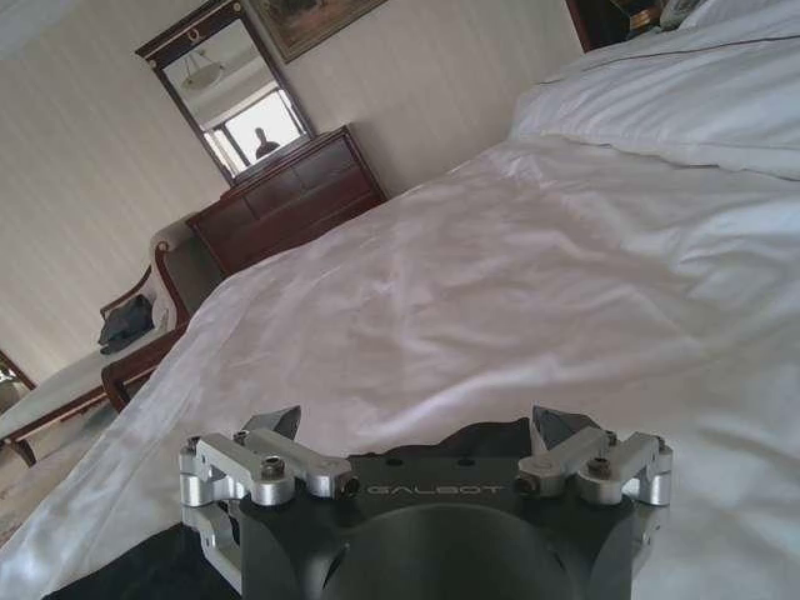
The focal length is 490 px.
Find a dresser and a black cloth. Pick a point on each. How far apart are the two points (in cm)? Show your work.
Dresser: pixel (318, 186), depth ≈ 297.8 cm
Black cloth: pixel (129, 321), depth ≈ 316.1 cm
Gap across the image ≈ 150.3 cm
Depth gap = 316.1 - 297.8 = 18.3 cm
Distance = √(gap across the image² + depth gap²) = √(150.3² + 18.3²) = 151.4 cm
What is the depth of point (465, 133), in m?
3.322
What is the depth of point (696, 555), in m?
0.240
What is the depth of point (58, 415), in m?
3.193
